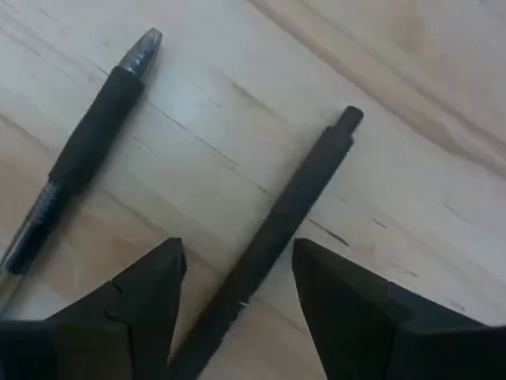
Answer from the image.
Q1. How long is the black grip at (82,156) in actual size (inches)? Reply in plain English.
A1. End to end, the black grip at (82,156) spans about 1.5 in.

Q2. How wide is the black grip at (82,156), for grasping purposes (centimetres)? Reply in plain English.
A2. To grasp the black grip at (82,156), the gripper must open about 1.0 cm.

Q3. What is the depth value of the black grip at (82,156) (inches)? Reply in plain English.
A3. The depth of the black grip at (82,156) is 4.0 in.

